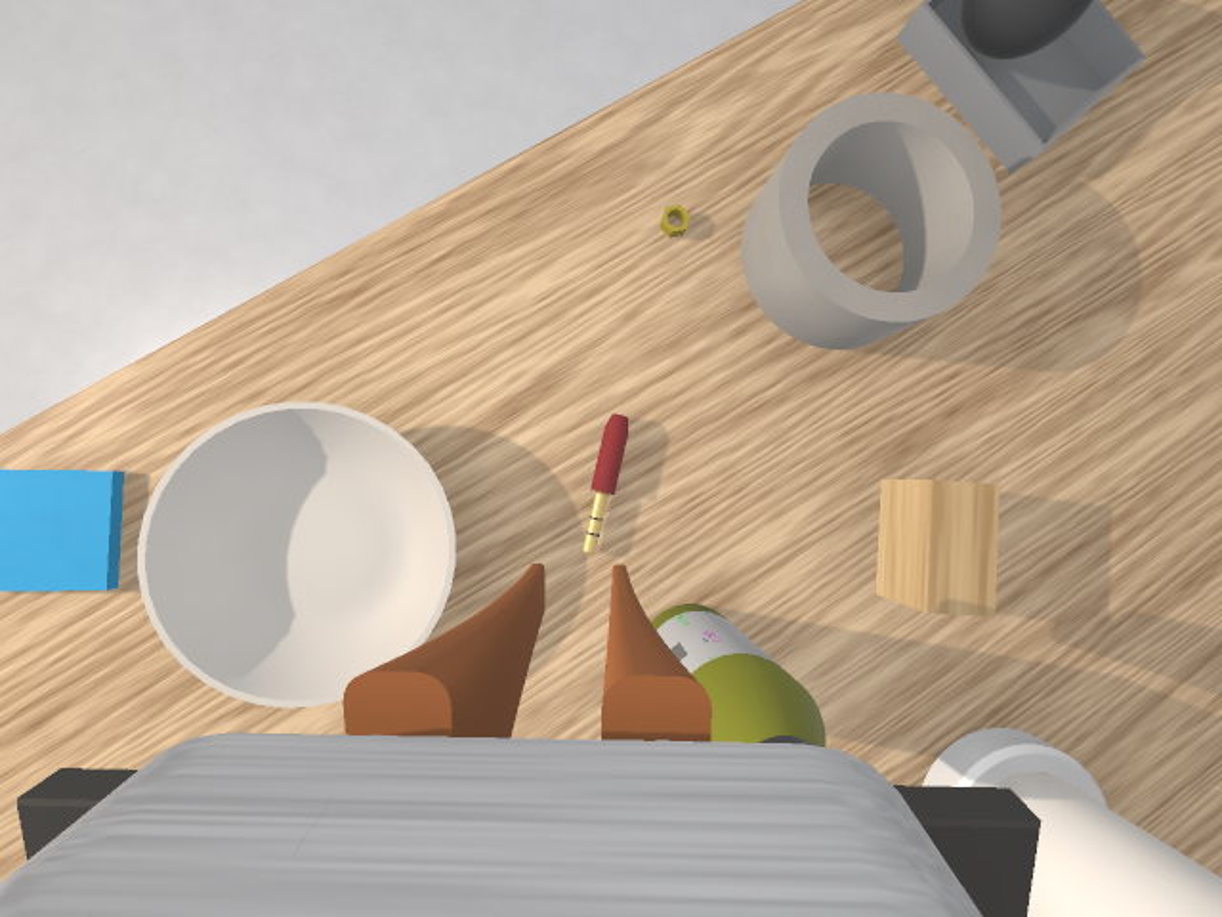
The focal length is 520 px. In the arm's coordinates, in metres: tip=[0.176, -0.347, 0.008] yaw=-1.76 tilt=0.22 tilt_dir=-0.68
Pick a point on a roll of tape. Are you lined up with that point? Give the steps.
Roll of tape: pixel (913, 191)
Where the gripper would land: (573, 542)
Offset right in the picture ≈ 0.165 m
Offset up in the picture ≈ 0.174 m
Picture right, in the arm's axes = (cos(yaw), sin(yaw)) = (cos(-1.76), sin(-1.76)) = (-0.188, -0.982)
Picture up, in the arm's axes = (-sin(yaw), cos(yaw)) = (0.982, -0.188)
Move = offset right × picture right + offset up × picture up = 0.165 × (-0.188, -0.982) + 0.174 × (0.982, -0.188) = (0.140, -0.195) m
Goal = tip + move = (0.176, -0.347) + (0.140, -0.195) = (0.316, -0.542) m
Distance to move = √(0.140² + (-0.195)²) = 0.240 m
Lined up (within 0.02 m)? 0.240 ≥ 0.02, so no
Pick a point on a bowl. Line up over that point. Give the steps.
Bowl: pixel (294, 553)
Where the gripper would land: (573, 542)
Offset right in the picture ≈ -0.128 m
Offset up in the picture ≈ -0.004 m
Picture right, in the arm's axes = (cos(yaw), sin(yaw)) = (cos(-1.76), sin(-1.76)) = (-0.188, -0.982)
Picture up, in the arm's axes = (-sin(yaw), cos(yaw)) = (0.982, -0.188)
Move = offset right × picture right + offset up × picture up = -0.128 × (-0.188, -0.982) + (-0.004) × (0.982, -0.188) = (0.020, 0.126) m
Goal = tip + move = (0.176, -0.347) + (0.020, 0.126) = (0.196, -0.221) m
Distance to move = √(0.020² + 0.126²) = 0.128 m
Lined up already (within 0.02 m)? 0.128 ≥ 0.02, so no
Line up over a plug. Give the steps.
Plug: pixel (606, 474)
Where the gripper would land: (573, 542)
Offset right in the picture ≈ 0.015 m
Offset up in the picture ≈ 0.033 m
Picture right, in the arm's axes = (cos(yaw), sin(yaw)) = (cos(-1.76), sin(-1.76)) = (-0.188, -0.982)
Picture up, in the arm's axes = (-sin(yaw), cos(yaw)) = (0.982, -0.188)
Move = offset right × picture right + offset up × picture up = 0.015 × (-0.188, -0.982) + 0.033 × (0.982, -0.188) = (0.030, -0.021) m
Goal = tip + move = (0.176, -0.347) + (0.030, -0.021) = (0.206, -0.368) m
Distance to move = √(0.030² + (-0.021)²) = 0.037 m
Lined up already (within 0.02 m)? 0.037 ≥ 0.02, so no
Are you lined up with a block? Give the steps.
Block: pixel (938, 545)
Where the gripper would land: (573, 542)
Offset right in the picture ≈ 0.161 m
Offset up in the picture ≈ 0.002 m
Picture right, in the arm's axes = (cos(yaw), sin(yaw)) = (cos(-1.76), sin(-1.76)) = (-0.188, -0.982)
Picture up, in the arm's axes = (-sin(yaw), cos(yaw)) = (0.982, -0.188)
Move = offset right × picture right + offset up × picture up = 0.161 × (-0.188, -0.982) + 0.002 × (0.982, -0.188) = (-0.028, -0.158) m
Goal = tip + move = (0.176, -0.347) + (-0.028, -0.158) = (0.148, -0.505) m
Distance to move = √((-0.028)² + (-0.158)²) = 0.160 m
Lined up (within 0.02 m)? 0.160 ≥ 0.02, so no
